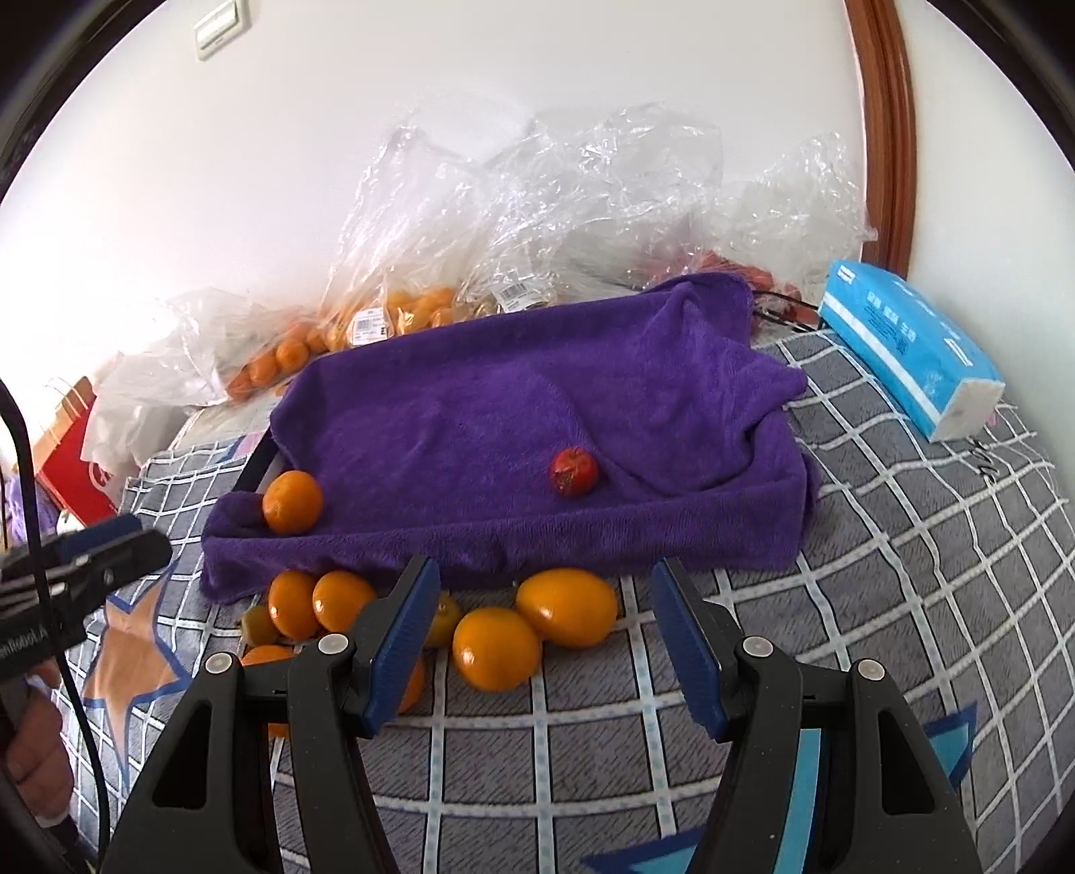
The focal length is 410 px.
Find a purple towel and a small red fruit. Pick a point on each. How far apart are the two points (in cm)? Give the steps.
Purple towel: pixel (510, 430), depth: about 25.5 cm
Small red fruit: pixel (574, 472), depth: about 20.2 cm
Gap in the image plane: about 4.3 cm
Depth gap = 25.5 - 20.2 = 5.3 cm
Distance = sqrt(gap in the image plane^2 + depth gap^2) = sqrt(4.3^2 + 5.3^2) = 6.8 cm
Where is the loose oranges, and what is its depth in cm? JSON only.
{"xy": [497, 647], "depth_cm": 14.0}
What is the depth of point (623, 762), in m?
0.119
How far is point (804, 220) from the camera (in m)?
0.308
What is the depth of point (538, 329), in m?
0.310
